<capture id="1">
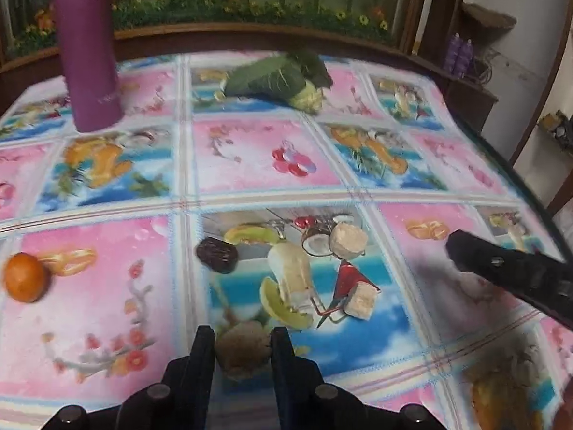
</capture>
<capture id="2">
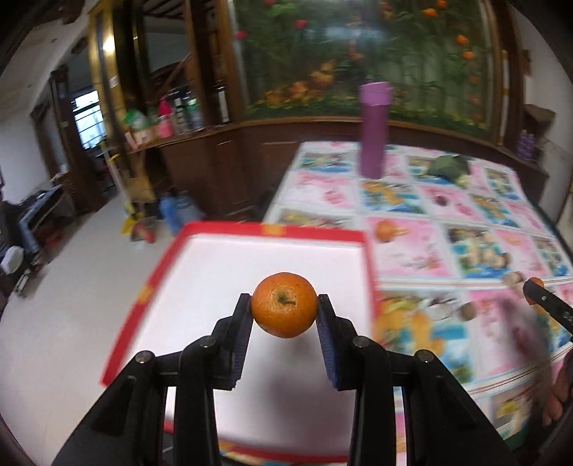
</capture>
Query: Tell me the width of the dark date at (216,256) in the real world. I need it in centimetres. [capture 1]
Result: roughly 2.7 centimetres
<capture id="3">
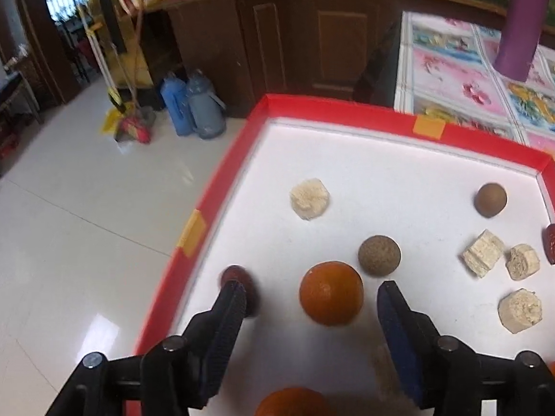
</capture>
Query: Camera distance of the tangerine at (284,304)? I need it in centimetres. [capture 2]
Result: Close to 10.5 centimetres.
